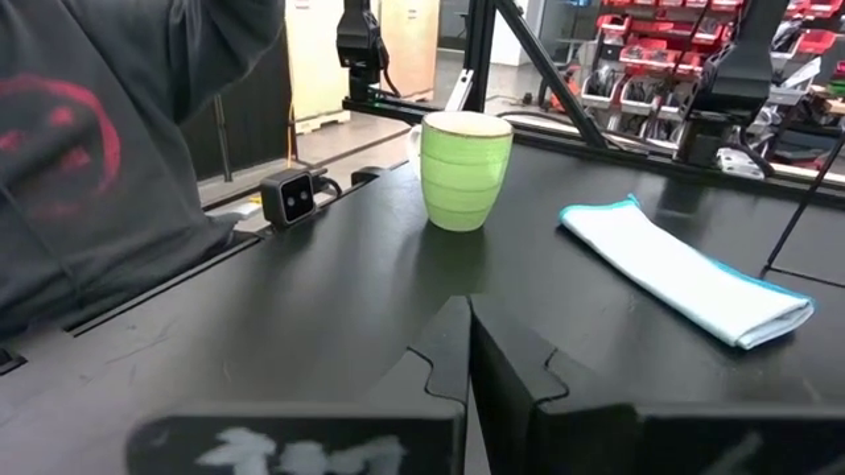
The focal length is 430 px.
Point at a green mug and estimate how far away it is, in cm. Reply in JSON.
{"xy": [458, 144], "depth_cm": 38.6}
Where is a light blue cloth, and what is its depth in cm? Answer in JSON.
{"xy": [741, 308], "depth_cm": 32.6}
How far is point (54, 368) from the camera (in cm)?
26.5
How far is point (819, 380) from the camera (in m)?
0.29
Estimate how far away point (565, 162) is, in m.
0.66
